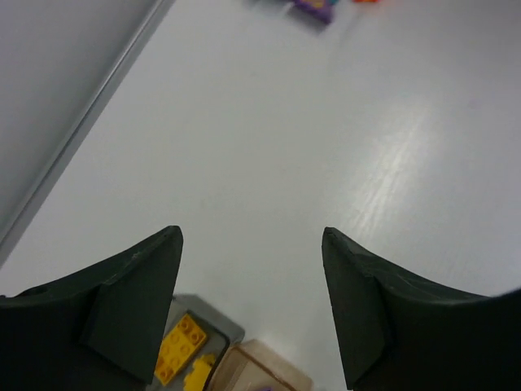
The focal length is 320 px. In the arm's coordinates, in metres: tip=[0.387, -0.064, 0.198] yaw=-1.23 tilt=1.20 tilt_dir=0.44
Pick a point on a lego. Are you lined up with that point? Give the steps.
Lego: pixel (185, 340)
Going straight down, the gripper lands at: (305, 269)
Gap right in the picture ~ -0.123 m
Gap up in the picture ~ -0.069 m
Picture right, in the arm's axes = (cos(yaw), sin(yaw)) = (cos(-1.23), sin(-1.23)) = (0.334, -0.942)
Picture up, in the arm's axes = (-sin(yaw), cos(yaw)) = (0.942, 0.334)
Move = gap right * picture right + gap up * picture up = -0.123 * (0.334, -0.942) + (-0.069) * (0.942, 0.334) = (-0.106, 0.093) m
Goal = tip + move = (0.387, -0.064) + (-0.106, 0.093) = (0.281, 0.029) m
Distance to move = sqrt((-0.106)**2 + 0.093**2) = 0.141 m
Lined up (within 0.02 m)? 0.141 >= 0.02, so no
